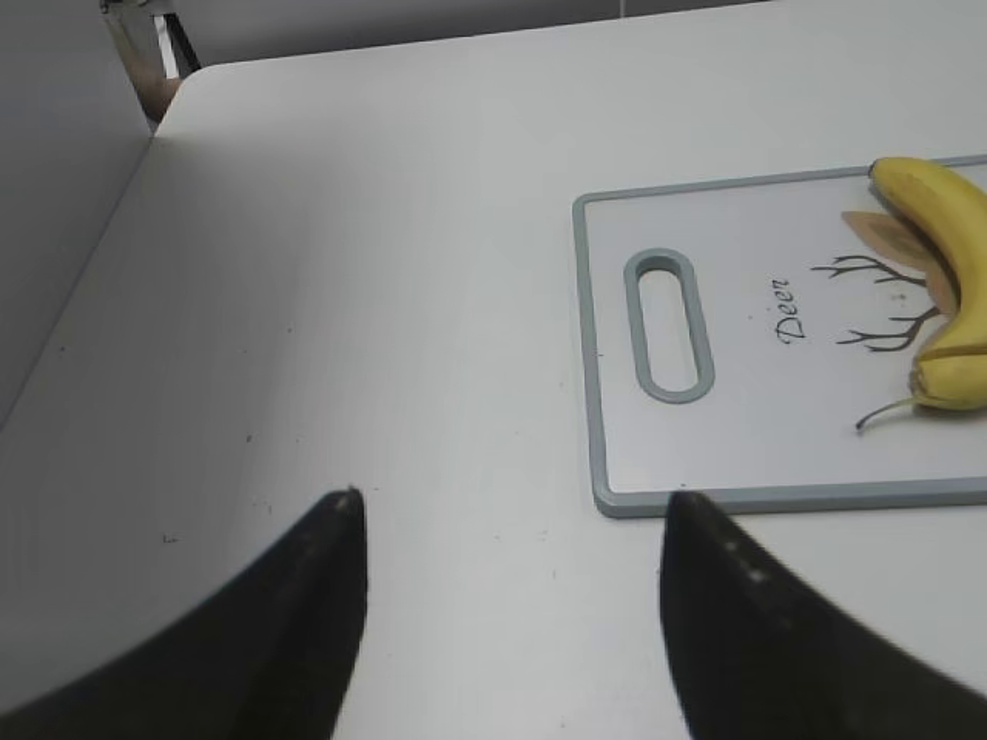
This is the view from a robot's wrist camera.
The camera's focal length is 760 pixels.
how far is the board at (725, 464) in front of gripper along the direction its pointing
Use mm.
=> 215 millimetres along the approach axis.
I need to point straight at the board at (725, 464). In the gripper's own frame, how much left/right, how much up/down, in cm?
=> It's 10.3 centimetres right and 10.5 centimetres down.
